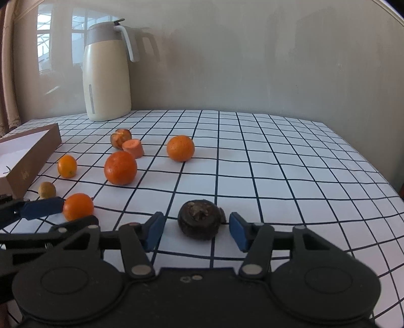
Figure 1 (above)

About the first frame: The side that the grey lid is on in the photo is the left.
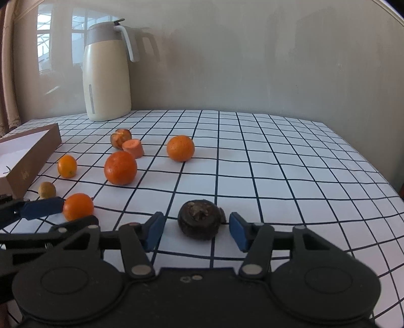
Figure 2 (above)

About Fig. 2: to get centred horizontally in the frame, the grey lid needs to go right.
